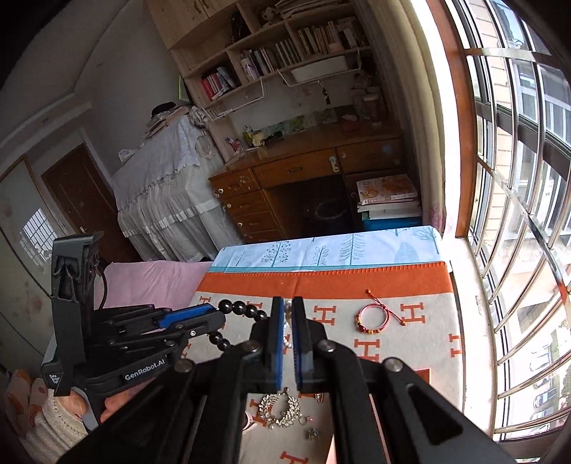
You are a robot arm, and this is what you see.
Question: Farther one, the point at <195, 76> or the silver leaf brooch at <280, 409>?
Answer: The point at <195, 76> is the more distant one.

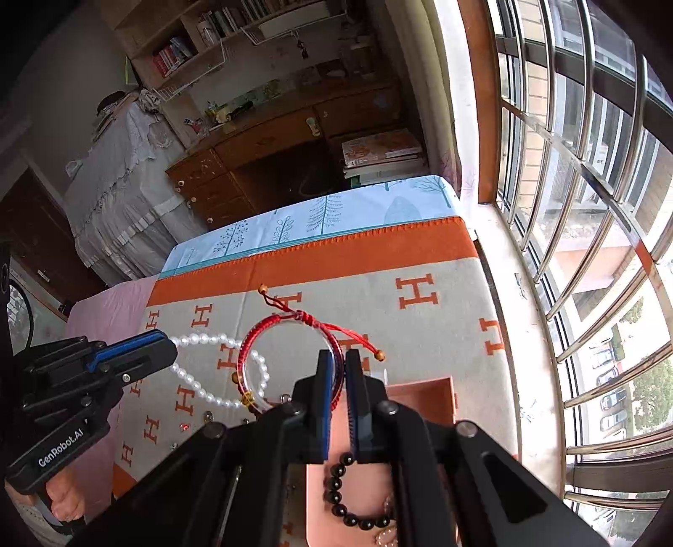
Question: Farther one, the point at <191, 337> or the tray at <420, 399>?
Answer: The point at <191, 337> is the more distant one.

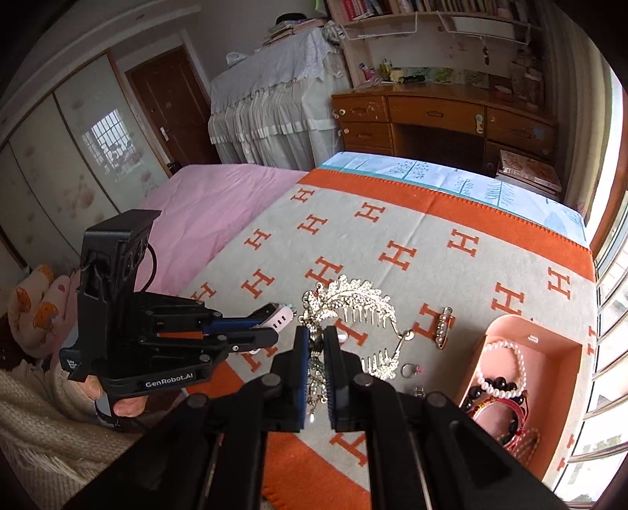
Question: Farther one, the gold leaf-shaped hair comb at <353, 302> or the point at <302, 101>?
Answer: The point at <302, 101> is the more distant one.

